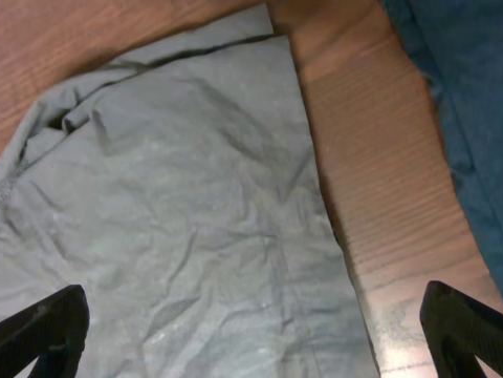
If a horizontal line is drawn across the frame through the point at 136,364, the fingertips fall above it.
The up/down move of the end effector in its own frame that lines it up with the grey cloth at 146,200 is 5.5 cm down.
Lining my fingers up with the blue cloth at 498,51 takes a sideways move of 15.6 cm to the right.
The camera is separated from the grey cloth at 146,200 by 28.1 cm.
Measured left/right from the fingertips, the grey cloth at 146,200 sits 8.8 cm to the left.
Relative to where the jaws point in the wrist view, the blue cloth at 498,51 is 6.1 cm up.
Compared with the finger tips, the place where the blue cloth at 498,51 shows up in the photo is higher.
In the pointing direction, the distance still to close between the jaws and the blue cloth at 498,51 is 15.9 cm.
